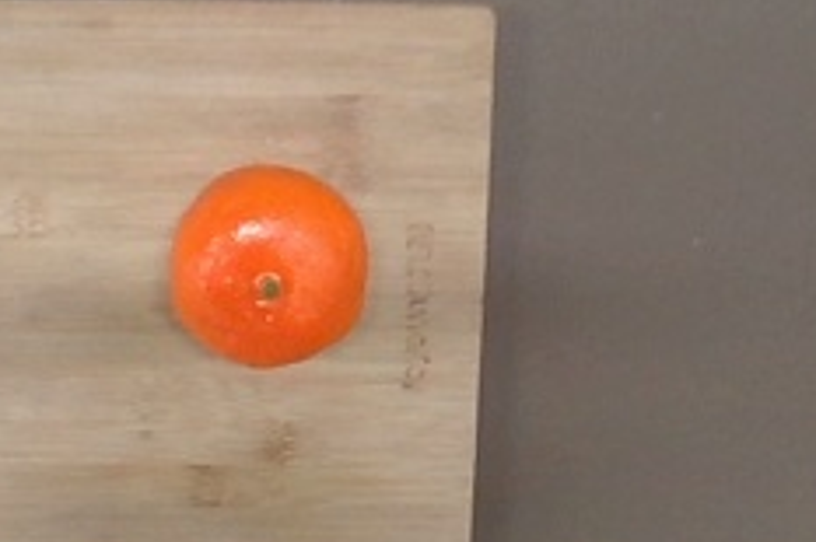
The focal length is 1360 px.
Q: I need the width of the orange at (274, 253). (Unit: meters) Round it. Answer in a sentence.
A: Edge to edge, the orange at (274, 253) spans 0.07 metres.
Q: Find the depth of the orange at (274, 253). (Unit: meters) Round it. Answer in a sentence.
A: The range from the camera to the orange at (274, 253) is 0.48 metres.
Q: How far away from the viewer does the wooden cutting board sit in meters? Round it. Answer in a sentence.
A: The wooden cutting board appears at a camera distance of 0.55 metres.
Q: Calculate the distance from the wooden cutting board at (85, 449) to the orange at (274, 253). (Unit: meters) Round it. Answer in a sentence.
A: The distance separating the wooden cutting board at (85, 449) and the orange at (274, 253) is roughly 0.13 metres.
